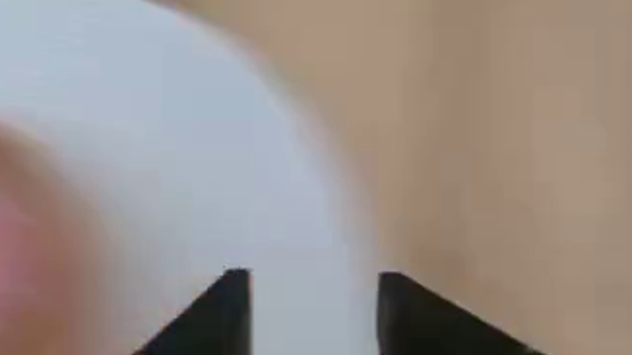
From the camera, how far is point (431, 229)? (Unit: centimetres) About 23.2 cm.
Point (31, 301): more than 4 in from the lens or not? Yes.
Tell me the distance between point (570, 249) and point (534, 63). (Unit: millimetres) About 77 mm.
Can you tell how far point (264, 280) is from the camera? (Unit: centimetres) About 22.8 cm.
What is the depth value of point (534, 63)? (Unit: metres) About 0.256 m.
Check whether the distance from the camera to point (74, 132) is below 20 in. Yes.
